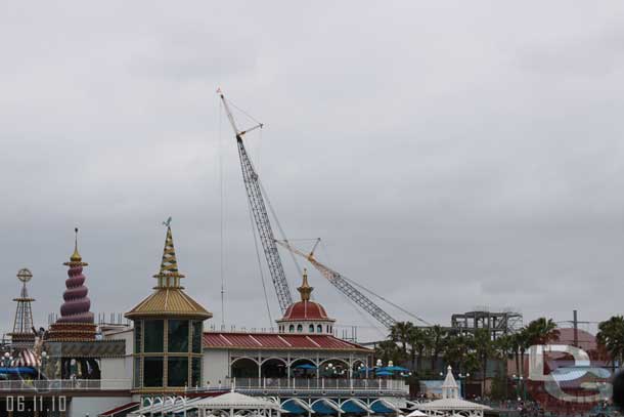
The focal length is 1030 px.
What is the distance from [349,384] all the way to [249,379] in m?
7.62

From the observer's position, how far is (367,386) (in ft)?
248

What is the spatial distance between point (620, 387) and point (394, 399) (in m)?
74.7

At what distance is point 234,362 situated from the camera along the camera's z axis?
3108 inches

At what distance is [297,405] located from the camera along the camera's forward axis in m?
73.1

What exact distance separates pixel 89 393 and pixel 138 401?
382cm

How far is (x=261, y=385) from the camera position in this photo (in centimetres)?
7256

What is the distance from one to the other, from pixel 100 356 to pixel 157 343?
24.5 ft

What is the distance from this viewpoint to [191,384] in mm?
74250

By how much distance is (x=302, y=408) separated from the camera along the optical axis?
73312mm

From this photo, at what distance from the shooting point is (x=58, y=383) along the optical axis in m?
74.1

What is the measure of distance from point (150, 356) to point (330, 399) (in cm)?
1328

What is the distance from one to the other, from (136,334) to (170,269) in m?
5.62

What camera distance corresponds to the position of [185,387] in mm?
70312

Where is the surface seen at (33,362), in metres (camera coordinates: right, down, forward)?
(-20.91, 11.51, 77.31)

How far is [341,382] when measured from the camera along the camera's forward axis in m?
74.7

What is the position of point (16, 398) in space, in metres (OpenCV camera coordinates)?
(-21.01, 13.47, 73.38)

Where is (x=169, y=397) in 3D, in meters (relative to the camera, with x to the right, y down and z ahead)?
(-9.95, 13.13, 71.88)
